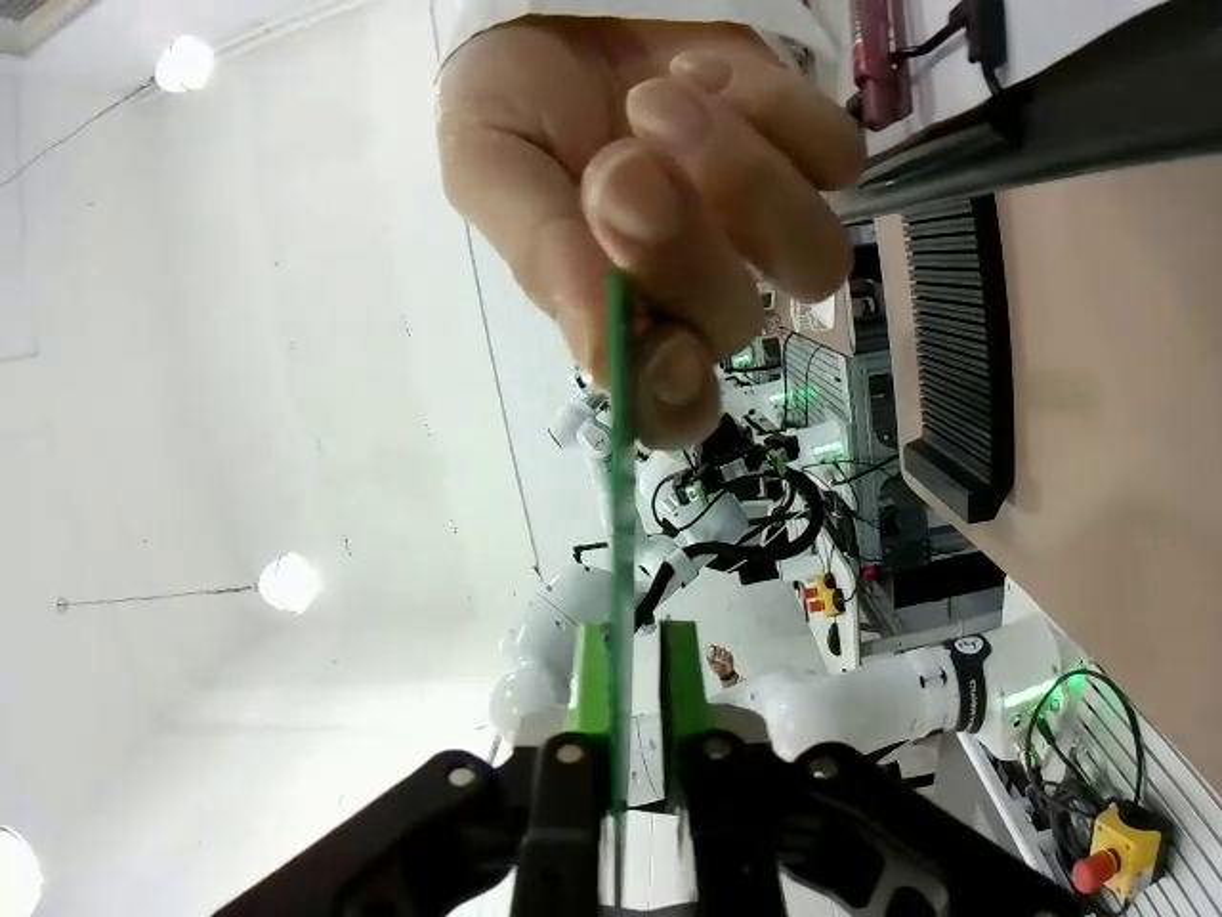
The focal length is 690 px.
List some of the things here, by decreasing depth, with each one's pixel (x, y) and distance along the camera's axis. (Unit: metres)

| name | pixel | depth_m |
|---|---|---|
| round light bulb | [289, 583] | 5.465 |
| round light bulb | [188, 63] | 2.502 |
| black slotted rack | [963, 453] | 0.605 |

